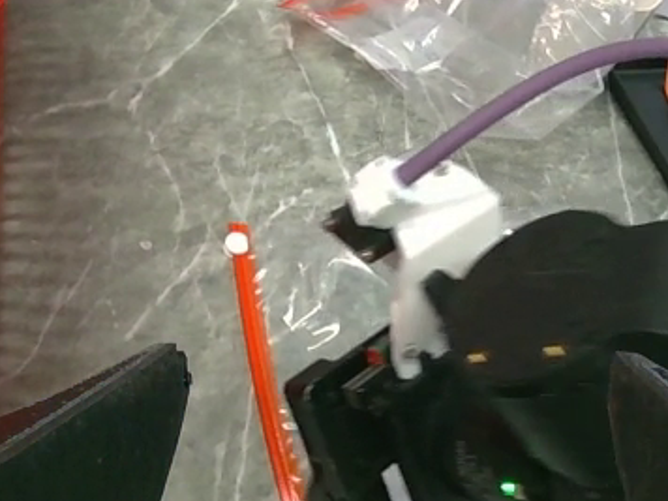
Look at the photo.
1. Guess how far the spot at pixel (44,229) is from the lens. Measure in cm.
In this image, the depth of the spot at pixel (44,229) is roughly 47.8 centimeters.
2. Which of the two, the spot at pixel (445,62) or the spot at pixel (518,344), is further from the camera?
Depth comparison of the spot at pixel (445,62) and the spot at pixel (518,344): the farther is the spot at pixel (445,62).
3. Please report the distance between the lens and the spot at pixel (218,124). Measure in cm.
From the lens, the spot at pixel (218,124) is about 55.2 centimeters away.
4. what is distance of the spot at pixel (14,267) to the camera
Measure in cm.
The spot at pixel (14,267) has a depth from the camera of 46.1 centimeters.
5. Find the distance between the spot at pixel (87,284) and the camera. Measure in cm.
The z-distance from the camera to the spot at pixel (87,284) is 46.5 centimeters.
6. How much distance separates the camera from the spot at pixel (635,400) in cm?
The spot at pixel (635,400) has a depth from the camera of 12.5 centimeters.
